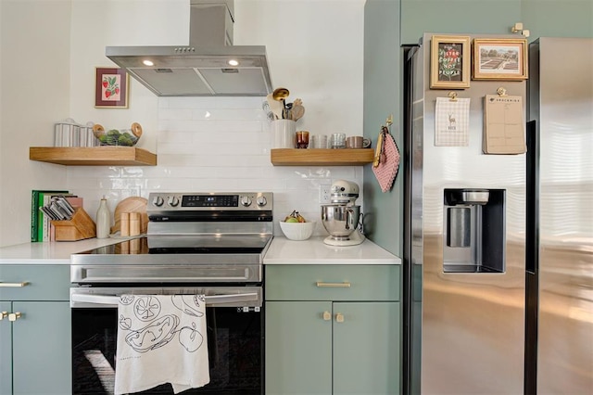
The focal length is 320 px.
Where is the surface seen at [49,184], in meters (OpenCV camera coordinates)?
(-1.52, -0.08, 1.98)

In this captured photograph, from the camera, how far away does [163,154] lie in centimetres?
214

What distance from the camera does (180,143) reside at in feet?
7.02

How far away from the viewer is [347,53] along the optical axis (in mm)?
2143

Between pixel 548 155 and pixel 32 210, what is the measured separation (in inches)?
102

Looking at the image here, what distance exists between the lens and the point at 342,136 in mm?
1938

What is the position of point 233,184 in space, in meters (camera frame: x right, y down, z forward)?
(-0.42, -0.09, 2.13)

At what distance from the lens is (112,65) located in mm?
2125

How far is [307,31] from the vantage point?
7.04 feet

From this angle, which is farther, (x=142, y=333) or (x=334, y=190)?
(x=334, y=190)

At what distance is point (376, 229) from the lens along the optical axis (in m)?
1.81

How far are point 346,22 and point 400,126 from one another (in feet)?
3.71

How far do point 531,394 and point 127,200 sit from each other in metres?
2.36

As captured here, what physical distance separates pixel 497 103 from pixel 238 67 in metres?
1.19

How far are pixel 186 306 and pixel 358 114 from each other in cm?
155

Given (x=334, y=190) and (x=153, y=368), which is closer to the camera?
(x=153, y=368)

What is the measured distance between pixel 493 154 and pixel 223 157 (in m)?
1.54

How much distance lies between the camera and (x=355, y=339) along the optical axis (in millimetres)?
1419

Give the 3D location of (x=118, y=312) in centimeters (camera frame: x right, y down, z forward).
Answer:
(-75, 48, 134)

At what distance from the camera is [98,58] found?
84.1 inches
